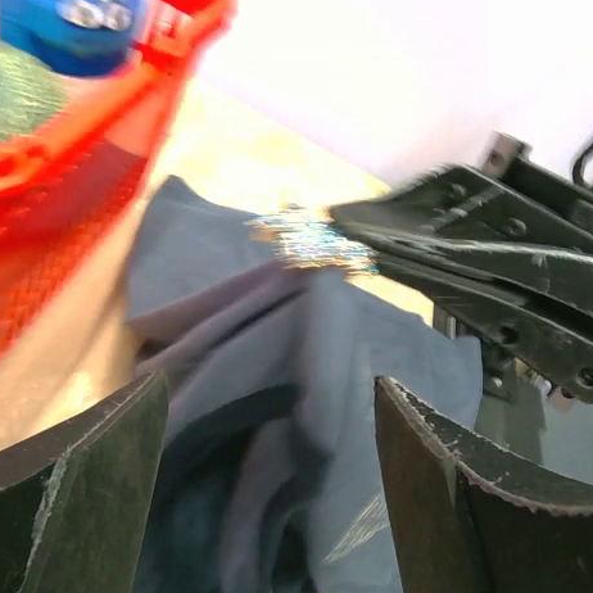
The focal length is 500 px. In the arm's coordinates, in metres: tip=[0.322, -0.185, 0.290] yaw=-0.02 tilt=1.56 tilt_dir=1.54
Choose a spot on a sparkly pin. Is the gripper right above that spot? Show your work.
Sparkly pin: pixel (304, 239)
Spot straight below the gripper: (134, 581)
Offset right in the image ≈ 0.004 m
Offset up in the image ≈ 0.041 m
Image right, in the arm's axes = (cos(yaw), sin(yaw)) = (cos(-0.02), sin(-0.02)) = (1.000, -0.020)
Image up, in the arm's axes = (-sin(yaw), cos(yaw)) = (0.020, 1.000)
Move = offset right · image right + offset up · image up = 0.004 · (1.000, -0.020) + 0.041 · (0.020, 1.000) = (0.005, 0.041) m
New position = tip + move = (0.322, -0.185) + (0.005, 0.041) = (0.327, -0.144) m
Distance to move = √(0.005² + 0.041²) = 0.041 m
Lined up (within 0.02 m)? 0.041 ≥ 0.02, so no
